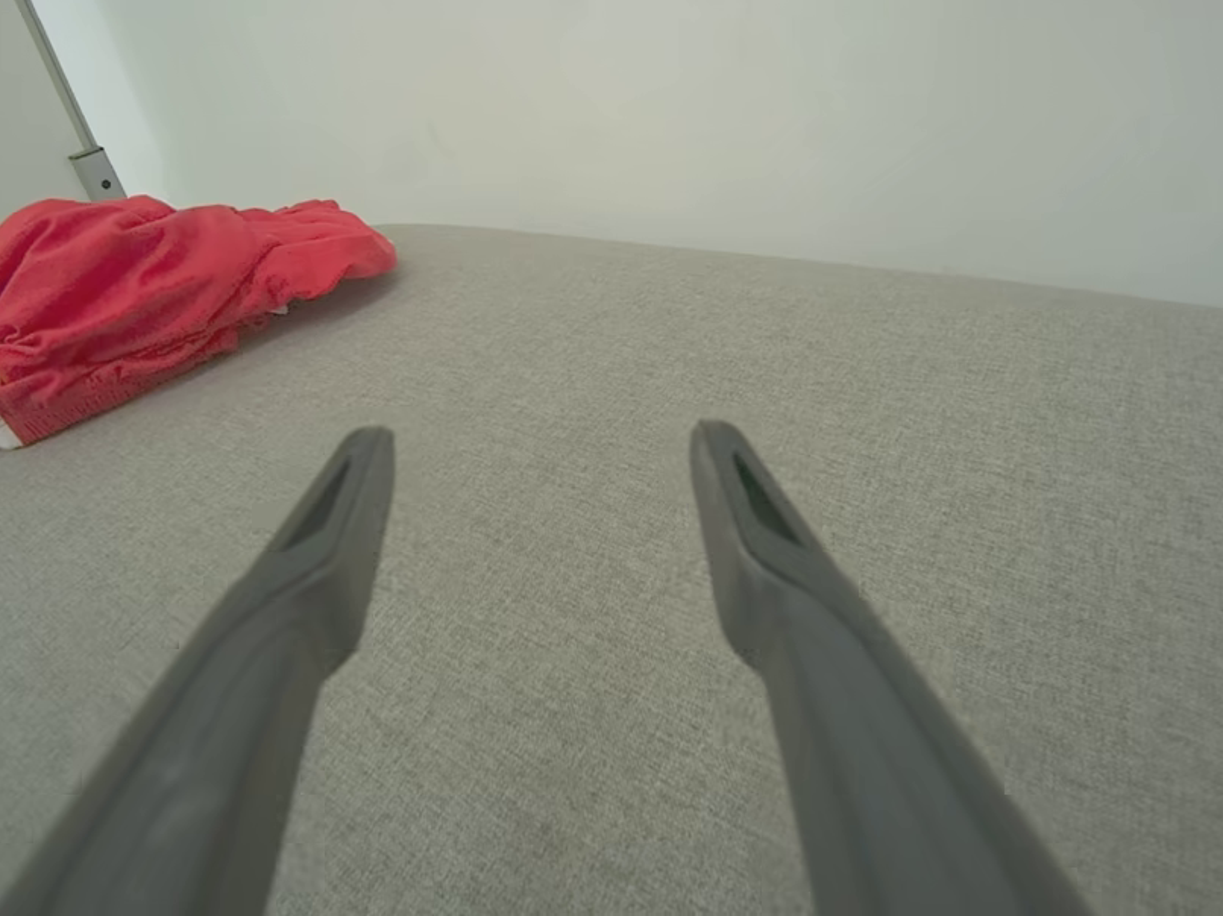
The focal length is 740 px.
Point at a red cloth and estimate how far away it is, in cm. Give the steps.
Position in the image: (105, 291)
Edges: (67, 201), (155, 384)
Size in the image = √((155 − 67)² + (384 − 201)²) = 203 px
True size ≈ 10.1 cm
Depth = focal length × true size ÷ size in the image = 740 × 10.1 ÷ 203 = 36.8 cm
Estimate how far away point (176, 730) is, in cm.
6.3
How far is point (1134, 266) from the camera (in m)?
0.467
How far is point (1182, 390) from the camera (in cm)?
25.3
